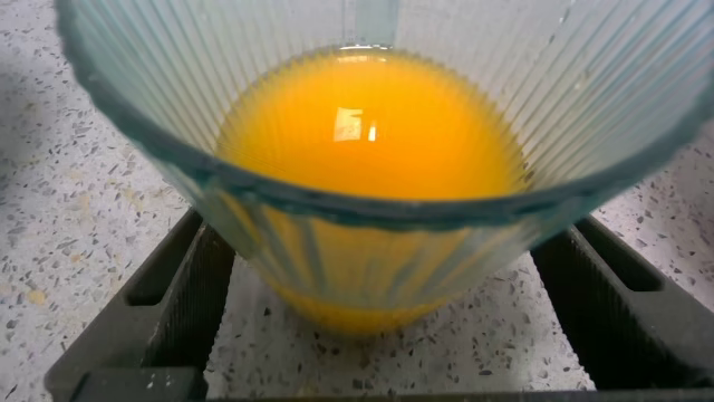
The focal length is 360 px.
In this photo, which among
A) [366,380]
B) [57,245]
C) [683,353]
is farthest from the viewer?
[57,245]

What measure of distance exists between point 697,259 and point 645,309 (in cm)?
10.5

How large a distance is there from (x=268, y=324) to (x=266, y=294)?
0.01m

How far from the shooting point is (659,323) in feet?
0.22

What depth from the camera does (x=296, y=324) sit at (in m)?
0.13

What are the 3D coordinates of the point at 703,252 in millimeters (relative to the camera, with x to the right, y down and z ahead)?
(140, 21, 141)

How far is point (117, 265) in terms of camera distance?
0.14 meters

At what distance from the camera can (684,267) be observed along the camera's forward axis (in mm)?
138

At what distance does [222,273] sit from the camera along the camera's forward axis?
98 mm

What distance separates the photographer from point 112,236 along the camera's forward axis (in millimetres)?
141

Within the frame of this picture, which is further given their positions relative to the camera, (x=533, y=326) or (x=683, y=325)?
(x=533, y=326)

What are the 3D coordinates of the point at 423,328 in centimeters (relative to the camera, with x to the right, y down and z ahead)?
(2.5, 4.5, 12.4)

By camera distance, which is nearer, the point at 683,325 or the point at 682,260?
the point at 683,325

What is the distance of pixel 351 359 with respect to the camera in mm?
120

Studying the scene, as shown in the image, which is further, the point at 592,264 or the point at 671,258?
the point at 671,258

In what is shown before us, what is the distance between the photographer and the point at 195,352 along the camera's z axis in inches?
3.16

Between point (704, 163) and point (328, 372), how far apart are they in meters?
0.19

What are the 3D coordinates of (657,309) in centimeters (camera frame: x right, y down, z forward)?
(6.0, 2.1, 7.0)

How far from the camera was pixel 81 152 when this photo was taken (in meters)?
0.16

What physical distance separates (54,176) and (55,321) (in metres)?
0.07

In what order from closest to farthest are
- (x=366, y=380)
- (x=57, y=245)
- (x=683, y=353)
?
1. (x=683, y=353)
2. (x=366, y=380)
3. (x=57, y=245)

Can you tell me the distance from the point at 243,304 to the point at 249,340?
1.2 cm

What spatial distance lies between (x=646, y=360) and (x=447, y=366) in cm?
6.2
